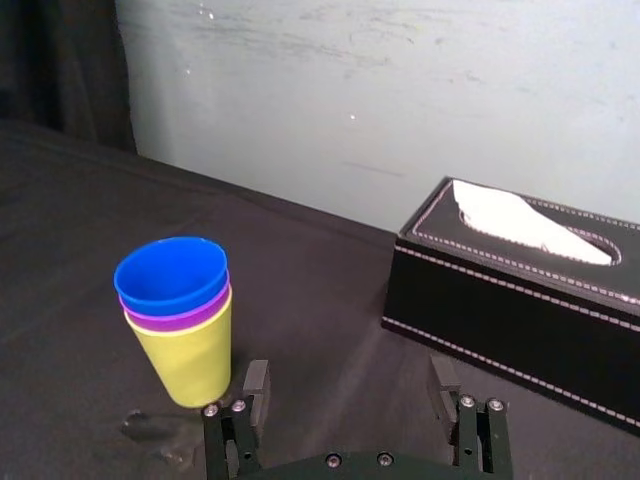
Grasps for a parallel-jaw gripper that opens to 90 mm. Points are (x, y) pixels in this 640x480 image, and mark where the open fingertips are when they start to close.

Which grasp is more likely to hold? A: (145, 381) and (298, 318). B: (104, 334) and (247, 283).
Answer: B

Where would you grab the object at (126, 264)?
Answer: [[106, 323], [247, 287]]

